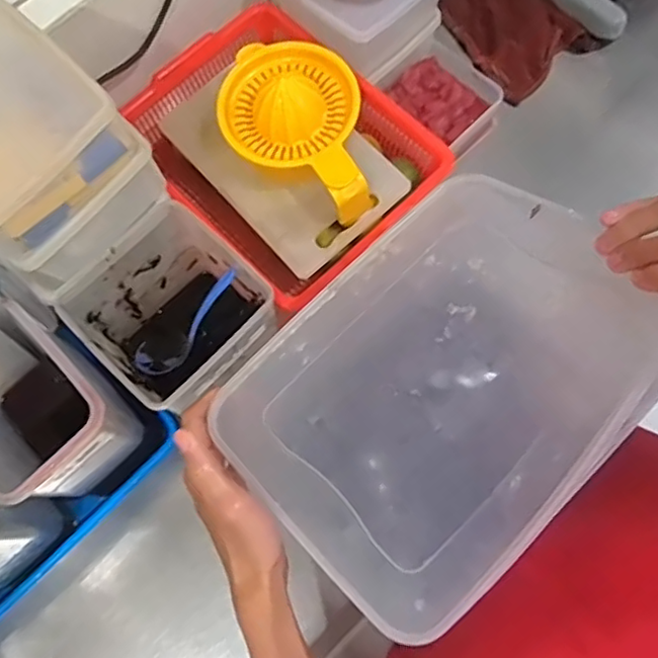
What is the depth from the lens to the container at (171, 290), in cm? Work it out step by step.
Edges: (111, 250), (234, 373)
True span across the line of sight ≈ 16.1 cm
Span in pixels = √((234 − 111)² + (373 − 250)²) = 174 px
Focal length ≈ 620 px
Distance = focal length × true span / span in pixels = 620 × 16.1 / 174 = 57.4 cm
